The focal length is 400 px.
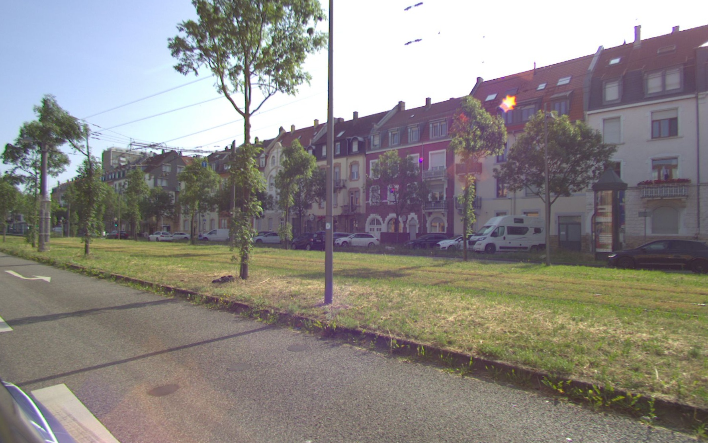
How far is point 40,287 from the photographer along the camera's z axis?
32.9 feet

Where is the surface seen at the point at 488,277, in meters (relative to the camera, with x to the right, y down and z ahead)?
(3.82, 1.53, 11.25)

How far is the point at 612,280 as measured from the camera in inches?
419

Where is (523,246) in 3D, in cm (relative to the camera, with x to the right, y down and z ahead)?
(1177, 164, 2745)

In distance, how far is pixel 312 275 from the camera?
10.8 metres

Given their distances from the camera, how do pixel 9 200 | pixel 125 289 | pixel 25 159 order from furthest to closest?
pixel 9 200 > pixel 25 159 > pixel 125 289

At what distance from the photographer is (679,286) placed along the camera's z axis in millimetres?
9432

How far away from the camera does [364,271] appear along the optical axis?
42.1 feet

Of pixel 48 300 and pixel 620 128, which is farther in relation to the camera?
pixel 620 128

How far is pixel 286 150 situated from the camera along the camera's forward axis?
6012cm

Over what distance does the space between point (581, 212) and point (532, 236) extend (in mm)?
8505

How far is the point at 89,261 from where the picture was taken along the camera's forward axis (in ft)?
49.5

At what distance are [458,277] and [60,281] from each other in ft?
36.2

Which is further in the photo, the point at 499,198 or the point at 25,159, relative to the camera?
the point at 499,198

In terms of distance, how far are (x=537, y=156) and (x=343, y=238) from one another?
1757 cm

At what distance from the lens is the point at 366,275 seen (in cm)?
1165

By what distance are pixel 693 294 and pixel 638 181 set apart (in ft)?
86.0

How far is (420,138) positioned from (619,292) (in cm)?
3661

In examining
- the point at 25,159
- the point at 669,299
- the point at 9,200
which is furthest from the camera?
the point at 9,200

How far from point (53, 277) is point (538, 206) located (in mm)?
34503

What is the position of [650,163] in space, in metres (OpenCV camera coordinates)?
(22.40, -4.23, 29.79)

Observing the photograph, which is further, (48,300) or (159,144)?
(159,144)

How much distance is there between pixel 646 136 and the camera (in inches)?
1182
